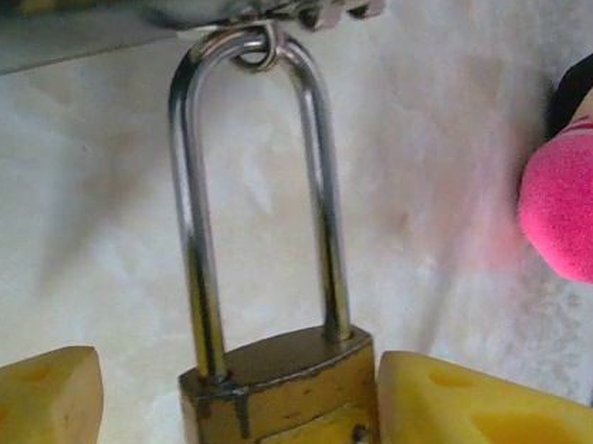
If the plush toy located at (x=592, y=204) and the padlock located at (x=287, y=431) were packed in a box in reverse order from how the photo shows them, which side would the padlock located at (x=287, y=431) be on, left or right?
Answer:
Right
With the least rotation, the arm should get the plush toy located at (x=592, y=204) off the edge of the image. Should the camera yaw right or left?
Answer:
Left
